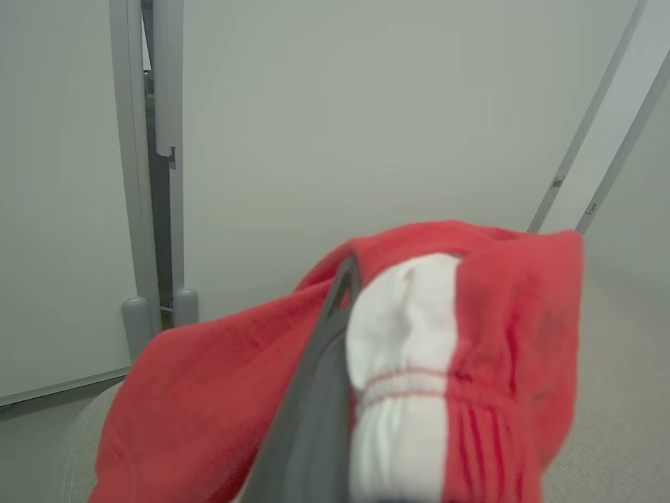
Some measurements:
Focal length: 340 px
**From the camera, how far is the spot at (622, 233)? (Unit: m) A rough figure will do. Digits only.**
0.86

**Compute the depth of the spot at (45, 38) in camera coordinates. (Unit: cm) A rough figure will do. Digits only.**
38

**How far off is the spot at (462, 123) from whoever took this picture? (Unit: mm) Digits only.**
703

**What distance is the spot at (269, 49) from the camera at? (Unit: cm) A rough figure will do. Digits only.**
48

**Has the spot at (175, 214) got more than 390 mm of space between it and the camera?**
Yes

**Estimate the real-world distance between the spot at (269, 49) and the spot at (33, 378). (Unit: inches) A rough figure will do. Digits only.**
26

